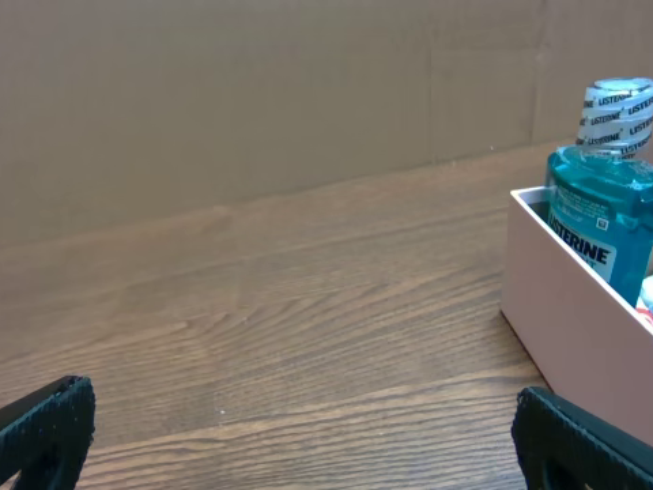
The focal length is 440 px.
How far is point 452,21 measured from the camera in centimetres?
53.6

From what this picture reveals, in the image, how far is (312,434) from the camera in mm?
278

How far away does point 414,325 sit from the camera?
352mm

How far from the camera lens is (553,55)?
1.891 ft

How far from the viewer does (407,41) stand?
538 millimetres

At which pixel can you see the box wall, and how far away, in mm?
(587,334), 231 mm

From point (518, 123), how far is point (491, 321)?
1.234 ft

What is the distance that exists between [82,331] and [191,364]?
0.437 ft

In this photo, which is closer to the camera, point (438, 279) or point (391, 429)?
point (391, 429)

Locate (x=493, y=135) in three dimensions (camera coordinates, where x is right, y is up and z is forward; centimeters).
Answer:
(22.7, 15.0, 61.7)

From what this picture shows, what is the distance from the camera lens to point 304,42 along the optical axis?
51.8 cm

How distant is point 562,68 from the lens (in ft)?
1.928

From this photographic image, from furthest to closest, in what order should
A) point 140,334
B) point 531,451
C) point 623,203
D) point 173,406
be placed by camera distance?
1. point 140,334
2. point 173,406
3. point 623,203
4. point 531,451

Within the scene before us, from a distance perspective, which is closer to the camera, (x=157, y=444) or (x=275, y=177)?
(x=157, y=444)

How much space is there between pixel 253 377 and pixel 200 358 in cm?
5.3

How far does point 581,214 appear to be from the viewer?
0.254 meters

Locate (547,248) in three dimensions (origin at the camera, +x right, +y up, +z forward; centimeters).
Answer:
(12.7, -0.2, 26.1)

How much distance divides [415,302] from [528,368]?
0.332ft
